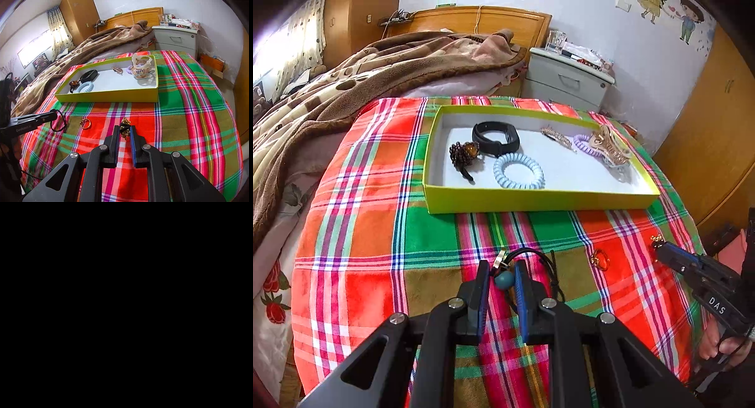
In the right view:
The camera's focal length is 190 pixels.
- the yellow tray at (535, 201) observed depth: 6.4 inches.
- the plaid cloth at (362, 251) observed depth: 4.9 inches.
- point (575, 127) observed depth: 10.4 inches.
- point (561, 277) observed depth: 5.7 inches.
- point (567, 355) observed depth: 2.0 inches.
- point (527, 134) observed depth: 9.9 inches.
